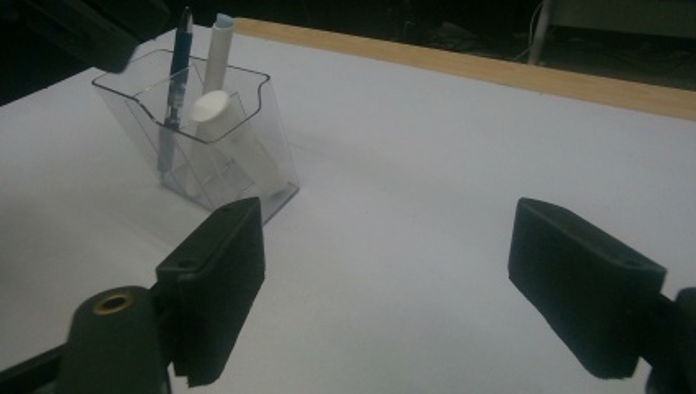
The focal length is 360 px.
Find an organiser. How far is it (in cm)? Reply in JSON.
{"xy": [220, 160], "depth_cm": 22.3}
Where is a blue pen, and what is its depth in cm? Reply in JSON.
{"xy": [184, 30], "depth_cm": 25.6}
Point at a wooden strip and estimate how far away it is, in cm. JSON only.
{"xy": [668, 102], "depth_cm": 36.7}
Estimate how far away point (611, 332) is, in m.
0.065
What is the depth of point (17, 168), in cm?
36.9
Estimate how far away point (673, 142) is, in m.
0.301
